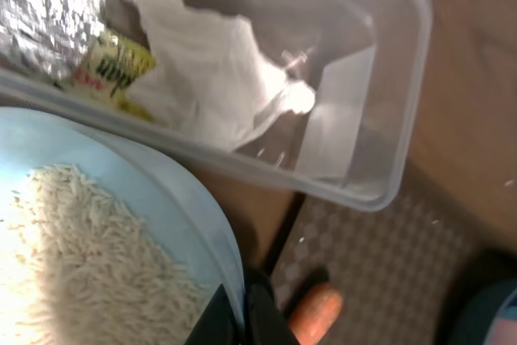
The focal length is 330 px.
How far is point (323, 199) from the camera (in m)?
0.276
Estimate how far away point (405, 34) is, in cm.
19.2
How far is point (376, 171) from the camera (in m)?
0.193
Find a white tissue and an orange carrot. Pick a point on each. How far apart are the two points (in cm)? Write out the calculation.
White tissue: pixel (216, 92), depth ≈ 22.9 cm
Orange carrot: pixel (318, 310), depth ≈ 24.8 cm
Gap across the image ≈ 17.6 cm
Depth gap = 24.8 − 22.9 = 1.9 cm
Total distance = √(gap across the image² + depth gap²) = √(17.6² + 1.9²) = 17.7 cm
